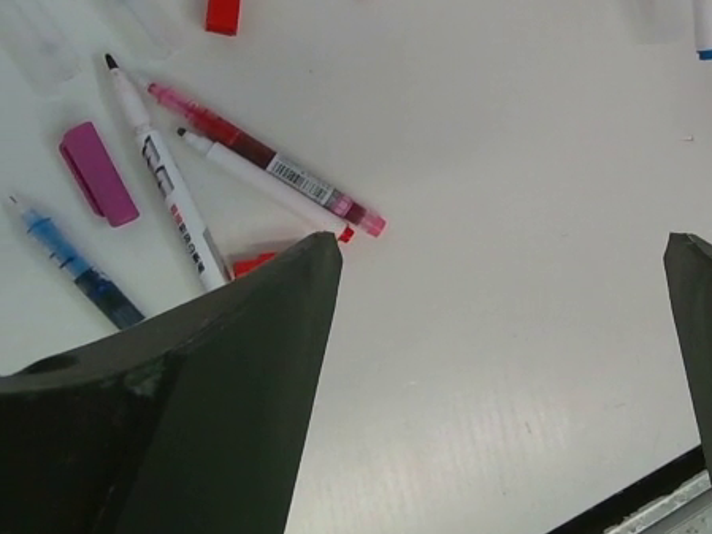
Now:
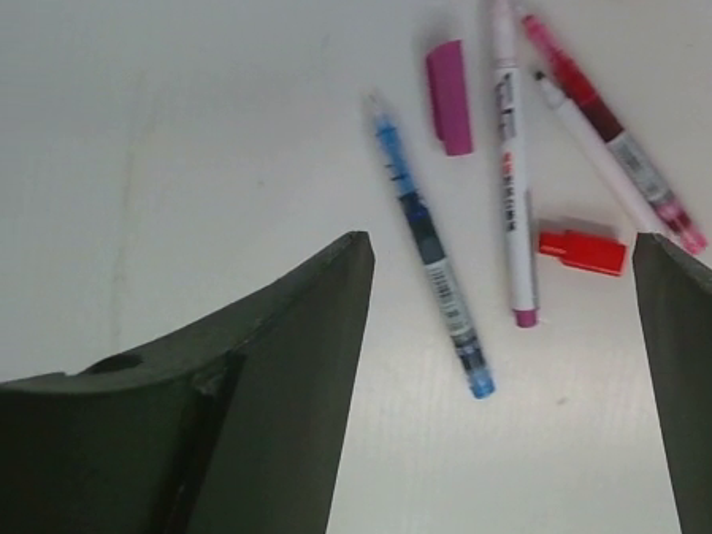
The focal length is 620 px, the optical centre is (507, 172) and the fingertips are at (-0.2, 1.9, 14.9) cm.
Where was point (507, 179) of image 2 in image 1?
[182, 228]
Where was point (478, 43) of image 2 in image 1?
[110, 120]
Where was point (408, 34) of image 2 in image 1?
[34, 131]
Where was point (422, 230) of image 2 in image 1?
[110, 303]
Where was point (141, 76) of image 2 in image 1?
out of view
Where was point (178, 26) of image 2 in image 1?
out of view
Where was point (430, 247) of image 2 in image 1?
[125, 316]
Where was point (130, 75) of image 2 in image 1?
out of view
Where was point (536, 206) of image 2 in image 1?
[220, 243]
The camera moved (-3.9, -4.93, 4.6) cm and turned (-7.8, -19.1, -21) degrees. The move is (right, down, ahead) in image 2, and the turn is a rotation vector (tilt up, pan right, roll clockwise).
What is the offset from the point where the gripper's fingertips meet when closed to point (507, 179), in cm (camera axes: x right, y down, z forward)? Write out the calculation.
Same point in image 1: (182, 228)
Lens distortion: small
With the camera's turn undone = (182, 228) rotated by (7.8, 19.1, 21) degrees = (424, 70)
Parallax in y = 70 - 179 = -109 px
Pixels from centre = 70 - 172 = -102 px
Depth = (focal length × move down - pixels from centre × move ahead) / parallax = (620 × (-4.93) - (-102) × 4.6) / (-109) = (-3056.6 - (-469.2)) / (-109) = -2587.4 / (-109) = 23.7 cm
Right of the camera = (x - centre x) × depth / focal length = (507 - 507) × 23.7 / 620 = 0.0 cm
Down from the camera = (y - centre y) × depth / focal length = (179 - 172) × 23.7 / 620 = 0.3 cm
Offset = (right, down, depth) - fingertips = (0.0, 0.3, 23.7) - (-0.2, 1.9, 14.9) = (0.2, -1.6, 8.8) cm
Between the fingers? no
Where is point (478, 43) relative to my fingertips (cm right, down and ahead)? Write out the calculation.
Same point in image 1: (110, 120)
Lens distortion: small
With the camera's turn undone = (110, 120) rotated by (7.8, 19.1, 21) degrees = (399, -44)
Parallax in y = -44 - 43 = -87 px
Pixels from centre = -44 - 172 = -216 px
Depth = (focal length × move down - pixels from centre × move ahead) / parallax = (620 × (-4.93) - (-216) × 4.6) / (-87) = (-3056.6 - (-993.6)) / (-87) = -2063 / (-87) = 23.7 cm
Right of the camera = (x - centre x) × depth / focal length = (478 - 507) × 23.7 / 620 = -1.1 cm
Down from the camera = (y - centre y) × depth / focal length = (43 - 172) × 23.7 / 620 = -4.9 cm
Offset = (right, down, depth) - fingertips = (-1.1, -4.9, 23.7) - (-0.2, 1.9, 14.9) = (-0.9, -6.8, 8.8) cm
Between the fingers? no
